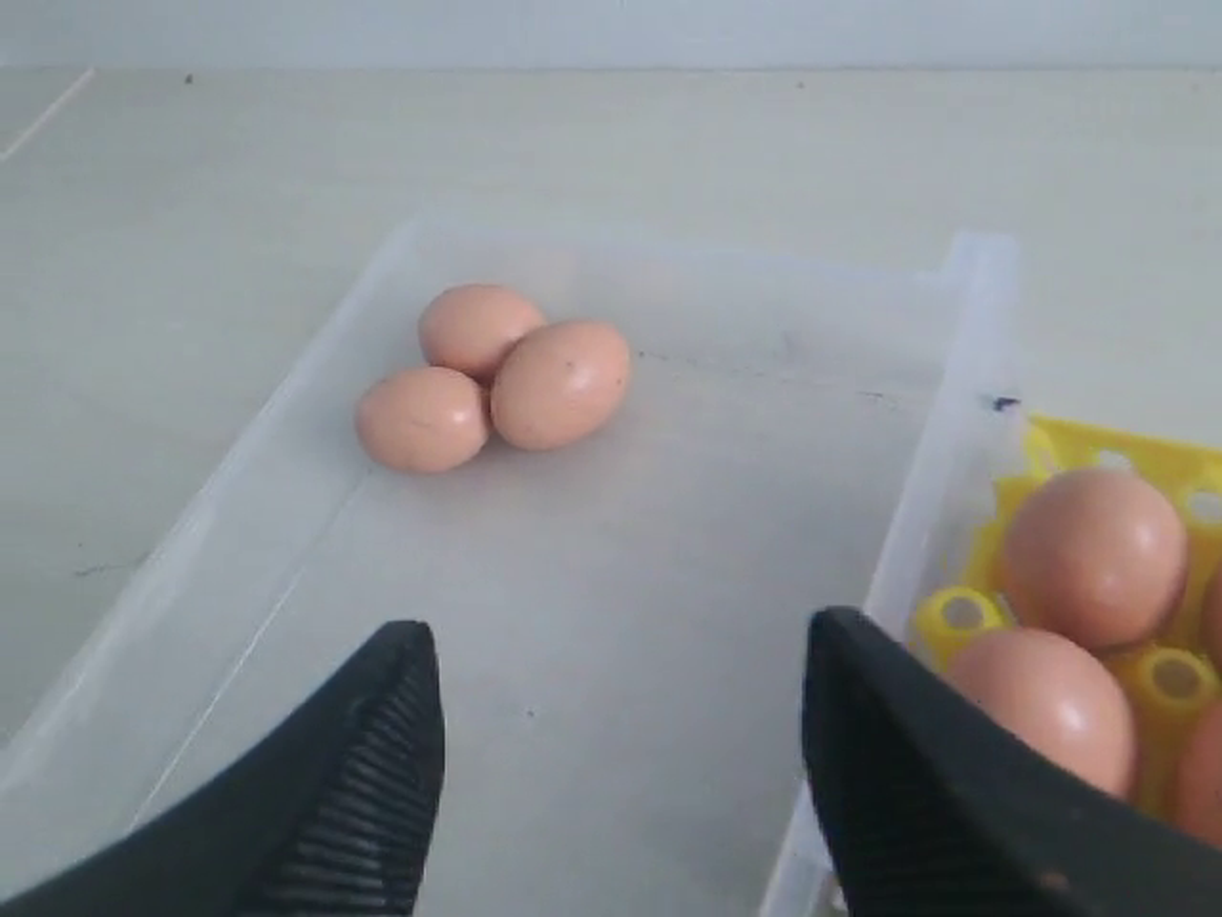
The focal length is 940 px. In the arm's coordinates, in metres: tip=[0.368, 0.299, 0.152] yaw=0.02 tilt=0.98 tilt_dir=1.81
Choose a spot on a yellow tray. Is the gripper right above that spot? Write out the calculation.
Yellow tray: at (1070, 449)
Going straight down, the gripper lands at: (793, 884)
Error right in the image ≈ 0.094 m
Error up in the image ≈ 0.106 m
Image right, in the arm's axes = (cos(yaw), sin(yaw)) = (cos(0.02), sin(0.02)) = (1.000, 0.020)
Image up, in the arm's axes = (-sin(yaw), cos(yaw)) = (-0.020, 1.000)
Move = error right × image right + error up × image up = 0.094 × (1.000, 0.020) + 0.106 × (-0.020, 1.000) = (0.092, 0.108) m
Goal = tip + move = (0.368, 0.299) + (0.092, 0.108) = (0.460, 0.407) m
Length of the move = √(0.092² + 0.108²) = 0.142 m
Lined up (within 0.02 m)? 0.142 ≥ 0.02, so no
